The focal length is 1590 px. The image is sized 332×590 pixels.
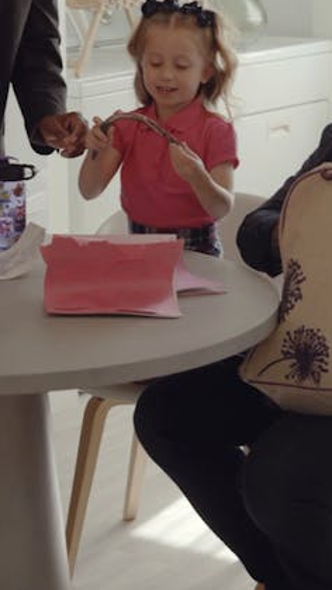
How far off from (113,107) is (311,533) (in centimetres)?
206

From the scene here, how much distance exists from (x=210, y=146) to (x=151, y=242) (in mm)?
667

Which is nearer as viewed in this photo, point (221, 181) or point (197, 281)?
point (197, 281)

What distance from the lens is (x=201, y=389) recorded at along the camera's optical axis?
2.69 meters

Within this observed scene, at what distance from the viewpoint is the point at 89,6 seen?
4376mm

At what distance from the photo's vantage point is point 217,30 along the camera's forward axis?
2.95m

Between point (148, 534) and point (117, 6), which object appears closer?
point (148, 534)

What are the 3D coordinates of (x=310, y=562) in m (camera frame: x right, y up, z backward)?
(0.22, -0.42, -2.49)

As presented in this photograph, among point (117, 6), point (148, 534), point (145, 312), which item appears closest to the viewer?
point (145, 312)

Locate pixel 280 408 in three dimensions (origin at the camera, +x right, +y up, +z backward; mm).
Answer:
(183, -181, -2542)

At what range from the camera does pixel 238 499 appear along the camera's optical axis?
2.67 m

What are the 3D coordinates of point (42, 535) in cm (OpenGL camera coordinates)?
(-19, -37, -245)

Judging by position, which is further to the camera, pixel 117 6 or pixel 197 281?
pixel 117 6

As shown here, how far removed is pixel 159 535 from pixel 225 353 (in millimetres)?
1195

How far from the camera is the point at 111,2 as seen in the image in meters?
4.43

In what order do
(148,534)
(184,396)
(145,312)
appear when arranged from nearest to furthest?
(145,312)
(184,396)
(148,534)

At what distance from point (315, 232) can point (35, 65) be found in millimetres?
887

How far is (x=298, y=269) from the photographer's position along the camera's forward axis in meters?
2.42

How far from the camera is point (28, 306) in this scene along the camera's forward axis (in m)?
2.31

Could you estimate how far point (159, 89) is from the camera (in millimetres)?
2965

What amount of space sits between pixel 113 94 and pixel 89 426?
1.56 meters

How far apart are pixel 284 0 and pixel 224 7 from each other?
46 centimetres

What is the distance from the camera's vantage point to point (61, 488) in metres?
3.51
